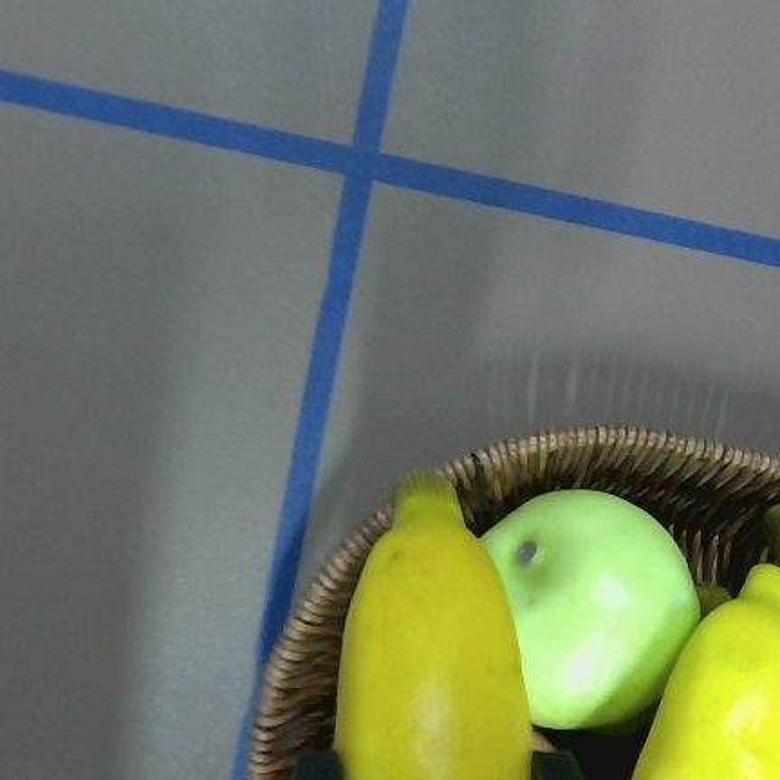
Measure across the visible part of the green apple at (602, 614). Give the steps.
Real size ≈ 5.5 cm
Opposite edges: (568, 490), (632, 720)
Size in the image = √((632 − 568)² + (720 − 490)²) = 239 px
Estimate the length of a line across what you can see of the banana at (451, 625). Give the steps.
Real size ≈ 3.3 cm
Opposite edges: (345, 625), (513, 625)
Size in the image = 513 − 345 = 168 px
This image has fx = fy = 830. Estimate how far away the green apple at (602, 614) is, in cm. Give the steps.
Depth = focal length × real size / size in the image = 830 × 5.5 / 239 = 19.1 cm
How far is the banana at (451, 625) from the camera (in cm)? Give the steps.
Depth = focal length × real size / size in the image = 830 × 3.3 / 168 = 16.3 cm
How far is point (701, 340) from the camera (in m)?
0.32
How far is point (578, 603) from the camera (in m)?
0.19
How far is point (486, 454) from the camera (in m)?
0.25
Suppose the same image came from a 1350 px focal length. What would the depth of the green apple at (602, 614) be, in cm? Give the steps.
Depth = focal length × real size / size in the image = 1350 × 5.5 / 239 = 31.1 cm
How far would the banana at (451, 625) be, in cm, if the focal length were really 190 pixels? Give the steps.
Depth = focal length × real size / size in the image = 190 × 3.3 / 168 = 3.7 cm
